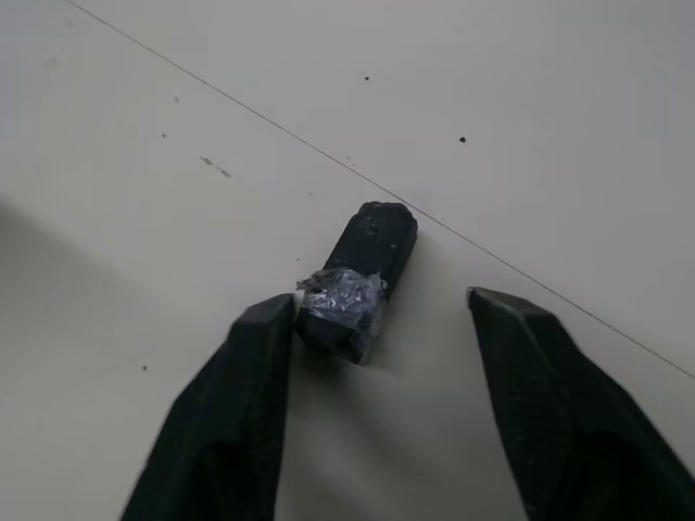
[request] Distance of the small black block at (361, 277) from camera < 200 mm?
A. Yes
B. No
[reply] A
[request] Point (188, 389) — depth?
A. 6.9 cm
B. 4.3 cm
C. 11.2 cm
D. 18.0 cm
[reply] A
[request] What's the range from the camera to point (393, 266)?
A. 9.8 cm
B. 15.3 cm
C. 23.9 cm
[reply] A
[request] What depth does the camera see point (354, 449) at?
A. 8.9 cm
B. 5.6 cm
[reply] A
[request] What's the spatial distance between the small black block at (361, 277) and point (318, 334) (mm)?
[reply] 16 mm
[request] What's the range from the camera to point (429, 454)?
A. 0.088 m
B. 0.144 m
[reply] A
